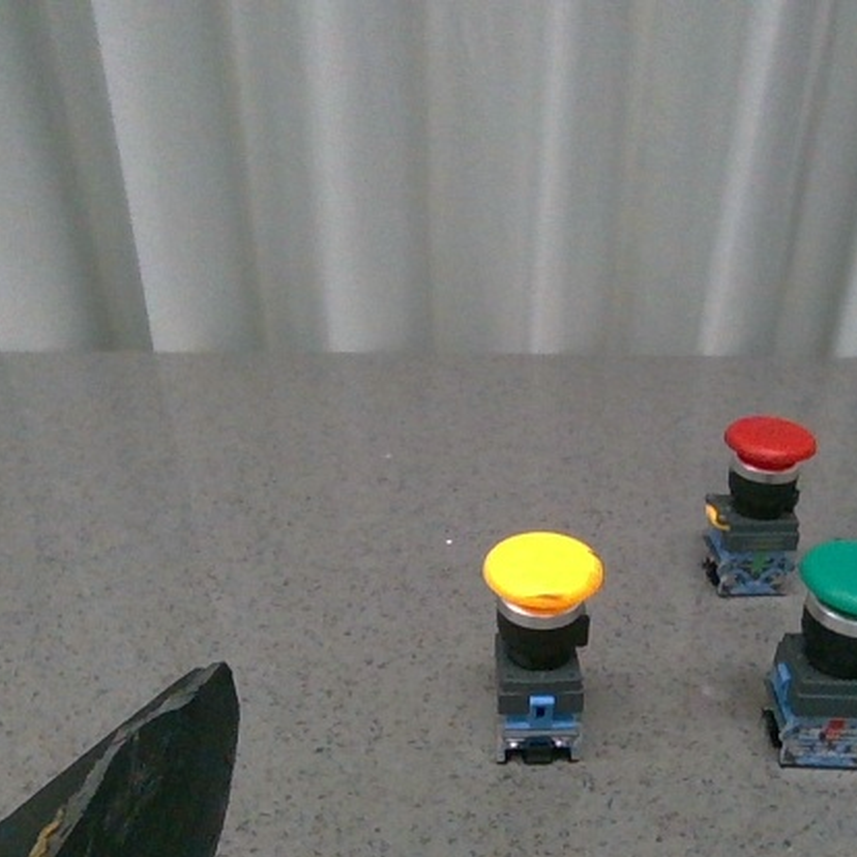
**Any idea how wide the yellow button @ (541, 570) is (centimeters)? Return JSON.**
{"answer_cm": 3.9}

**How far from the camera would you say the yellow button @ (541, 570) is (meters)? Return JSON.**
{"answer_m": 0.264}

